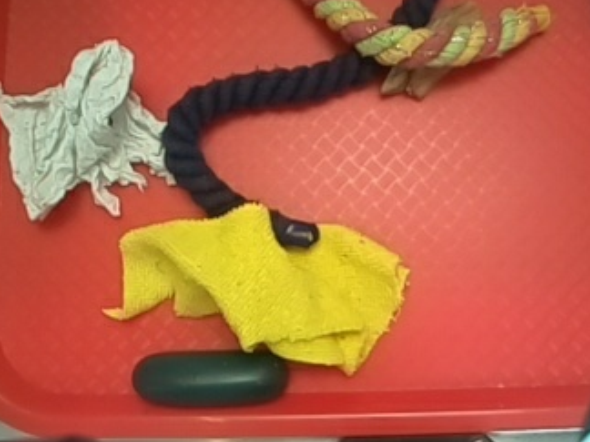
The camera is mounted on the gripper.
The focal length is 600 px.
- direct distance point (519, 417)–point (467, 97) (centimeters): 15.0
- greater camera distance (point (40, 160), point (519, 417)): point (40, 160)
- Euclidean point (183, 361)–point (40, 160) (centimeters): 11.3
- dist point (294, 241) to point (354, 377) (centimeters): 6.8
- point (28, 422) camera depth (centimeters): 27.5
